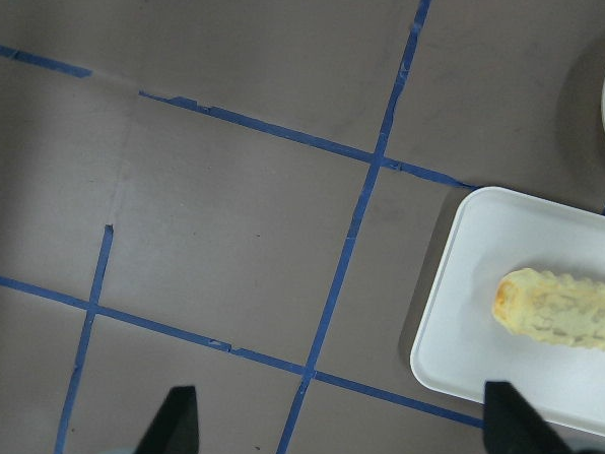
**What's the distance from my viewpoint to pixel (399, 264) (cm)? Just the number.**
48.7

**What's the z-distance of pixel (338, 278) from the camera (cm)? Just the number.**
49.3

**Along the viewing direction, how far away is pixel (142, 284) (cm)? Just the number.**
50.5

